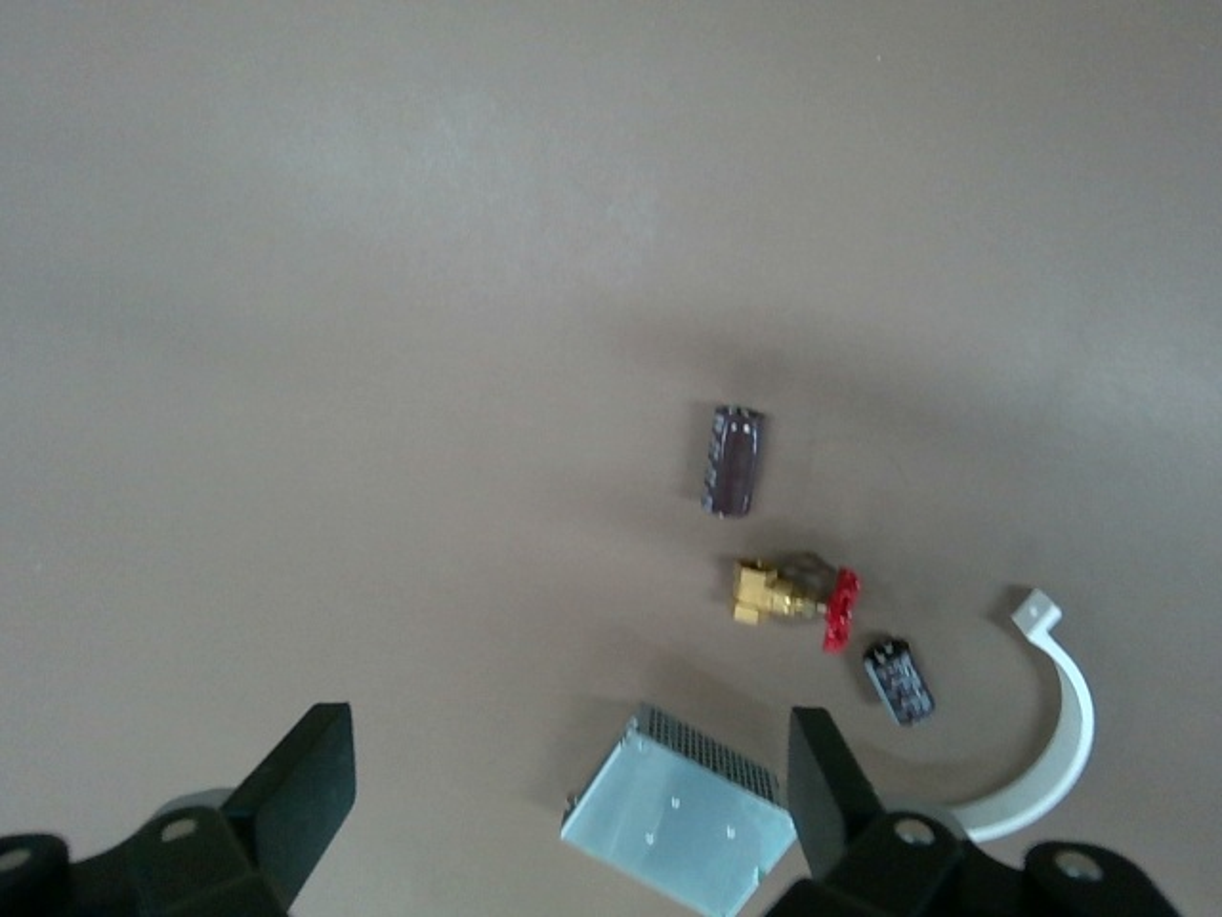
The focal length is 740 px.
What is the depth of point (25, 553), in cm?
51.1
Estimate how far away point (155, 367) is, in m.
0.471
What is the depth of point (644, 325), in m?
0.442
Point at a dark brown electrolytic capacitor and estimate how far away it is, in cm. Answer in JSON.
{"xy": [736, 425], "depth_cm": 42.8}
